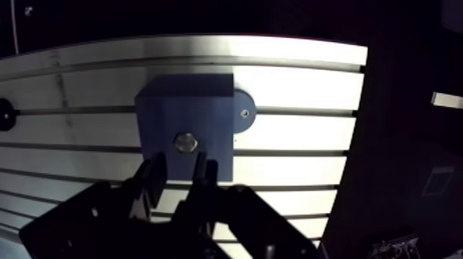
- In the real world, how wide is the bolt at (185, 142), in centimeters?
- 1.8 cm
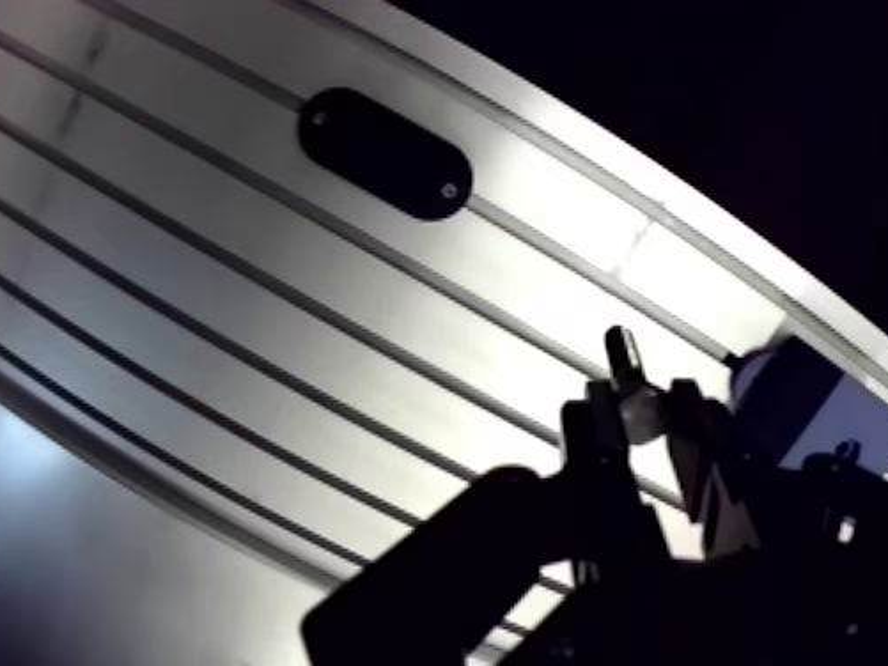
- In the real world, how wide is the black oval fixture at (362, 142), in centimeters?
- 4.3 cm
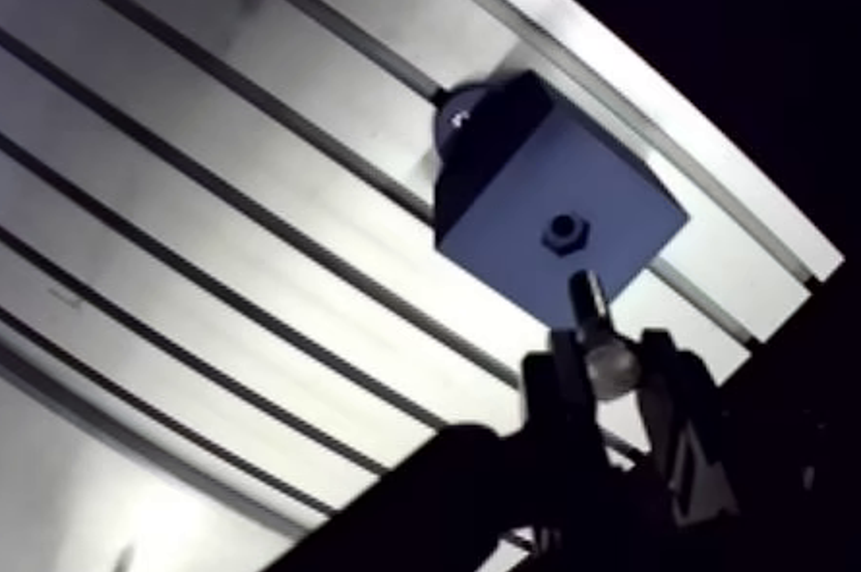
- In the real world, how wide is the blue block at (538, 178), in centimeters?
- 10.2 cm
